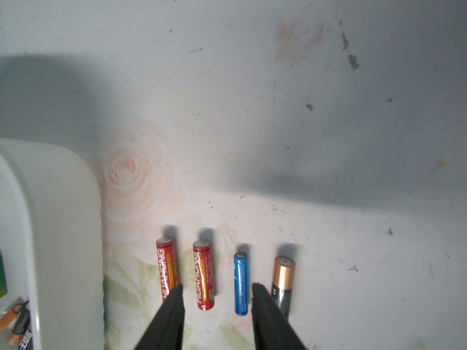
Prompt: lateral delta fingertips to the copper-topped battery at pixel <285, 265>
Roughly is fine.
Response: Should be 2 inches right.

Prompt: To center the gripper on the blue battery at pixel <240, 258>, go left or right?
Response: My answer: right.

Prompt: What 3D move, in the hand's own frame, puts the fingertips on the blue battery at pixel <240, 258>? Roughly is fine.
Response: Shift 1 inch right, 1 inch down and 2 inches forward.

